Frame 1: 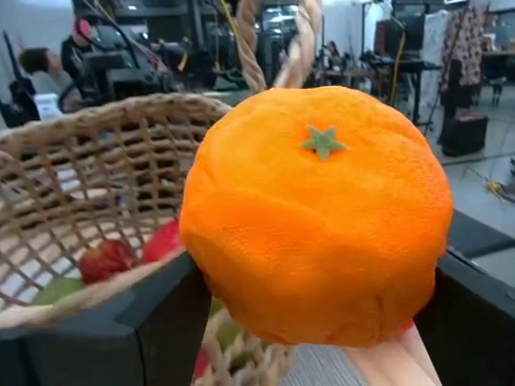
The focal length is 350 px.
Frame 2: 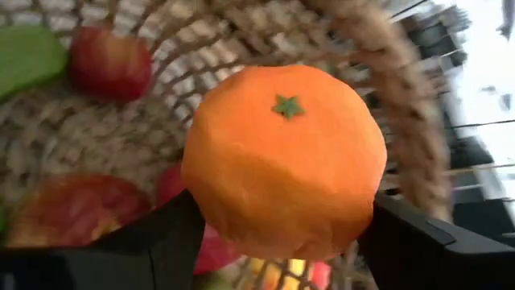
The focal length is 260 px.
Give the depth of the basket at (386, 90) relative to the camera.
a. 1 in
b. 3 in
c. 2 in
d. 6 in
d
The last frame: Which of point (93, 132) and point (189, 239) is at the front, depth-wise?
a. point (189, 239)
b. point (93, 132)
a
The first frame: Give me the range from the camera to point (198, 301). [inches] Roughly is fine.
4 in
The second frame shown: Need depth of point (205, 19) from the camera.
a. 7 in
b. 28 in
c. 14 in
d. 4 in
a
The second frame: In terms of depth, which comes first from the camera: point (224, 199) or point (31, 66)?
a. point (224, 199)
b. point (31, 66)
a
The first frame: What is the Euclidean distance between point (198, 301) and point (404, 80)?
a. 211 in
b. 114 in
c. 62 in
a
